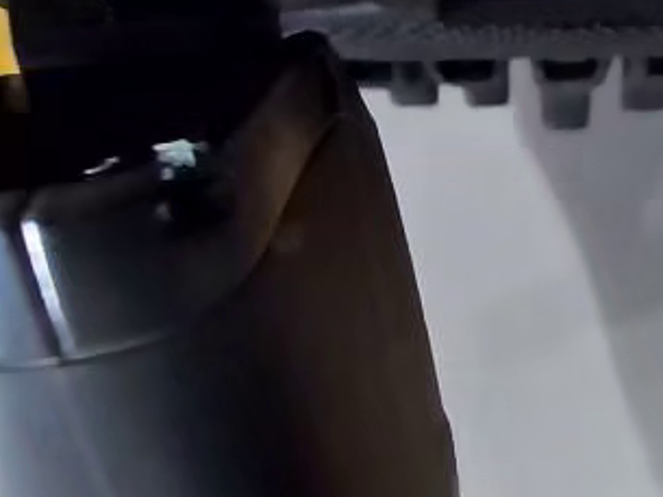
the surface at 148,24 camera depth: 0.074 metres
the surface at 483,37 observed depth: 0.086 metres
the surface at 407,46 range from camera: 0.092 metres
the surface at 472,1 depth from viewpoint: 0.074 metres
depth reading for the surface at 457,53: 0.094 metres
